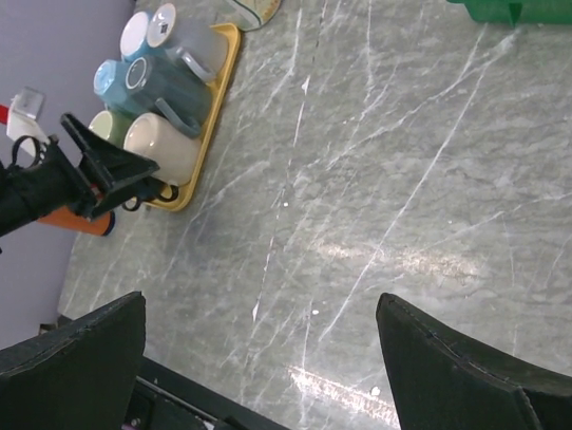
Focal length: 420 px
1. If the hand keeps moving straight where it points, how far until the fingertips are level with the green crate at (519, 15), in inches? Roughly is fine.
13
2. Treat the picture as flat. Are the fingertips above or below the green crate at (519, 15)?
Below.
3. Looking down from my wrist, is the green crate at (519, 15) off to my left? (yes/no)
No.
